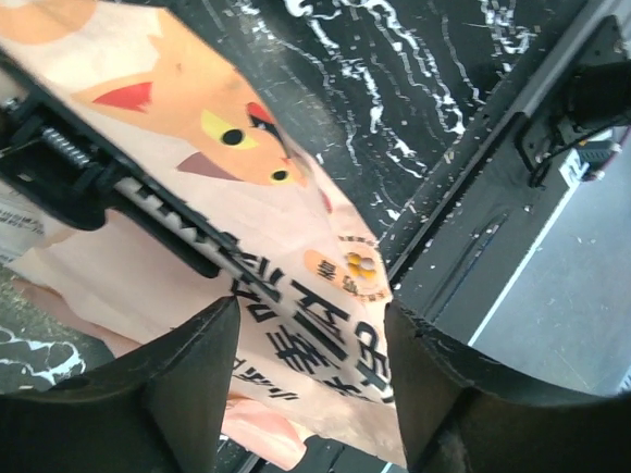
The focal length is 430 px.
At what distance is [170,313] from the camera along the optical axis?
0.16 meters

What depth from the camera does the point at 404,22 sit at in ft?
1.13

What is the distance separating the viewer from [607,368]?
591mm

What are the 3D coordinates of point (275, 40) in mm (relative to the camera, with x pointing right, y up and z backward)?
(-27, 135, -295)

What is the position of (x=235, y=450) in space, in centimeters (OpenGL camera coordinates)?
(-6.4, -17.0, -33.0)

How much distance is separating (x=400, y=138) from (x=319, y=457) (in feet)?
0.93

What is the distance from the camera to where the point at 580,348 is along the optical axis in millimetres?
548

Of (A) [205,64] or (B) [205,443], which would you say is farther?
(A) [205,64]

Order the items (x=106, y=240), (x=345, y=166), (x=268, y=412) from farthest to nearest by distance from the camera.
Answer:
1. (x=345, y=166)
2. (x=268, y=412)
3. (x=106, y=240)

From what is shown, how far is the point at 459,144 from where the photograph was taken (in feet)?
1.31

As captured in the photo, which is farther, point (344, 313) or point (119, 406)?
point (344, 313)

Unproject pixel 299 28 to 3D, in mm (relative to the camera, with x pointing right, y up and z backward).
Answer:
(-11, 146, -302)

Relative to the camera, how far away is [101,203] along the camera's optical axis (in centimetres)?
10.7

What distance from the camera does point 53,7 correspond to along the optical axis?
0.459 feet

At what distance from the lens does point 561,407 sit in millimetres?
41

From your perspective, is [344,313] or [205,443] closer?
[205,443]

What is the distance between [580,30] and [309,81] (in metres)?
0.33

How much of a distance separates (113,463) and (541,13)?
0.51m

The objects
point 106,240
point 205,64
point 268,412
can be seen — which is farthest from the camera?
point 268,412

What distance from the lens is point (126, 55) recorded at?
0.15m

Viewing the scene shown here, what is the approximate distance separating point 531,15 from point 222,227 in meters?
0.43

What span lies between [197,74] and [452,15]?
280 millimetres
